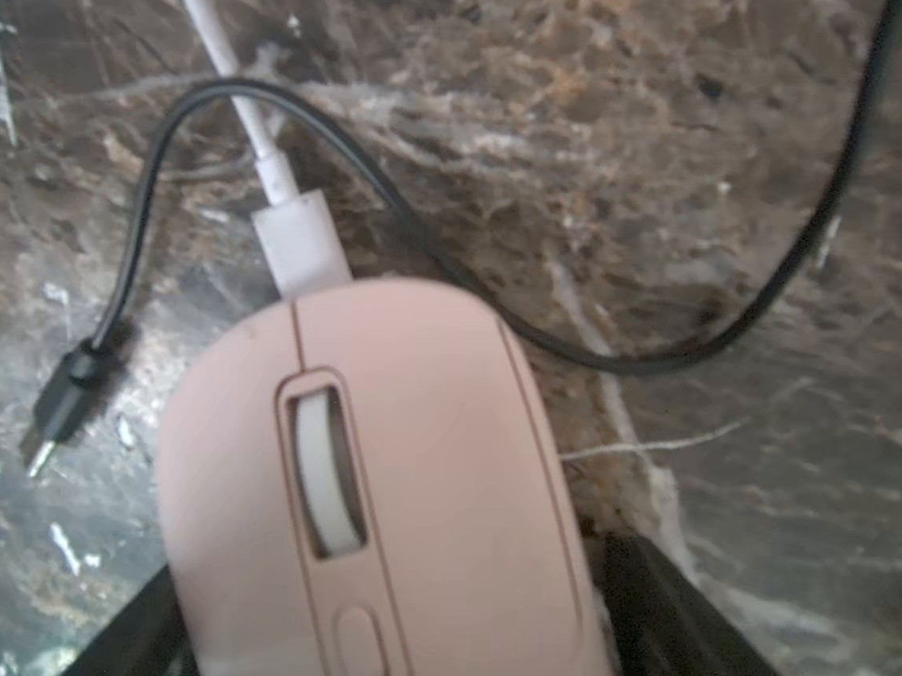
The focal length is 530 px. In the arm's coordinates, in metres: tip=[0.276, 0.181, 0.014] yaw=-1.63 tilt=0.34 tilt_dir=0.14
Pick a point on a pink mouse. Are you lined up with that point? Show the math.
Pink mouse: pixel (379, 519)
Spot straight below the gripper: (415, 570)
Error right in the picture: about -0.003 m
Error up in the picture: about 0.023 m
Picture right, in the arm's axes = (cos(yaw), sin(yaw)) = (cos(-1.63), sin(-1.63)) = (-0.059, -0.998)
Picture up, in the arm's axes = (-sin(yaw), cos(yaw)) = (0.998, -0.059)
Move = error right * picture right + error up * picture up = -0.003 * (-0.059, -0.998) + 0.023 * (0.998, -0.059) = (0.023, 0.002) m
Target = tip + move = (0.276, 0.181) + (0.023, 0.002) = (0.299, 0.183) m
Distance to move = sqrt(0.023^2 + 0.002^2) = 0.023 m
Lined up (within 0.02 m)? 0.023 >= 0.02, so no
